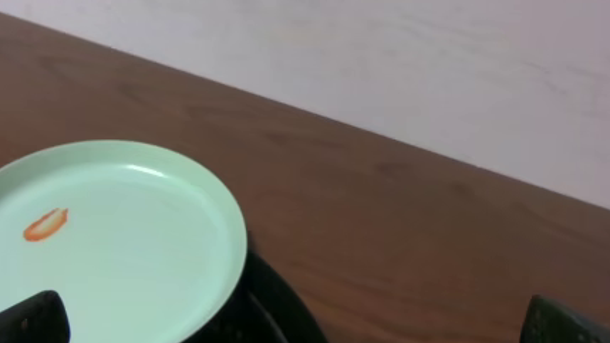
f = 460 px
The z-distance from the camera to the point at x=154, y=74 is 60.2 centimeters.
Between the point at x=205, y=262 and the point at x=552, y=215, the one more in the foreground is the point at x=205, y=262.
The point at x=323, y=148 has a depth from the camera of 54.4 centimeters.
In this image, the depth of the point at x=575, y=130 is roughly 55.7 centimeters.
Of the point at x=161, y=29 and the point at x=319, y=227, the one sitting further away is the point at x=161, y=29.
